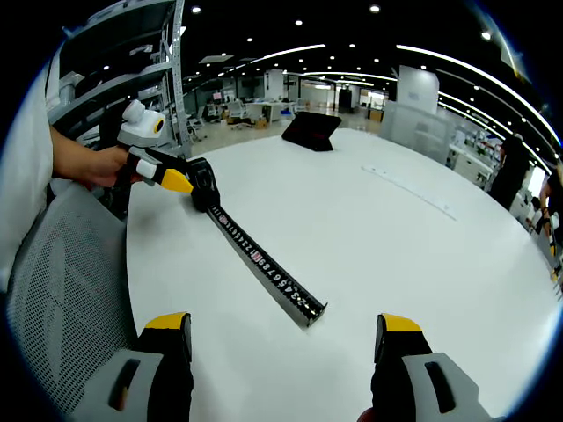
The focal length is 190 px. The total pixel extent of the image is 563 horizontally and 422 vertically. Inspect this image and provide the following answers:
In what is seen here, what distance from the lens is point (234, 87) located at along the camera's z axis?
4.701m

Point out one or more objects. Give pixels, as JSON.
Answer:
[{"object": "mesh chair", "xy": [62, 300]}]

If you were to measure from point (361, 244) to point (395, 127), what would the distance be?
1.094 m

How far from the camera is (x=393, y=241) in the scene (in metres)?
0.255

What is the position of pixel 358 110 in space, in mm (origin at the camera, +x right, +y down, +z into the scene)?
(2387, -3664, 4896)

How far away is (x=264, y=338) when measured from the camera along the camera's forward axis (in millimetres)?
155

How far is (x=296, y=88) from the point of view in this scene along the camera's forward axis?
484.9 centimetres

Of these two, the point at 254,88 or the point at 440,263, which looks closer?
the point at 440,263

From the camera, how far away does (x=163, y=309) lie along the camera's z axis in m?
0.167

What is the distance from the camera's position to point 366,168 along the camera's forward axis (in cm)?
46.7

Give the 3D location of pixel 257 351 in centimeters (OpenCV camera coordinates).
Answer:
(-2.6, 12.1, 14.5)

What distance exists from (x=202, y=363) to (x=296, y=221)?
0.234 meters

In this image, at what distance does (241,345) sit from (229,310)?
0.138 ft

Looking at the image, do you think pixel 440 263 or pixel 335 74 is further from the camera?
pixel 335 74

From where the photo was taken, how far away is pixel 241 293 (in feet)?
0.639

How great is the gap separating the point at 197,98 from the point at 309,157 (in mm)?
5978

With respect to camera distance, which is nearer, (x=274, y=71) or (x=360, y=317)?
(x=360, y=317)

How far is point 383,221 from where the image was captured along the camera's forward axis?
0.291 metres
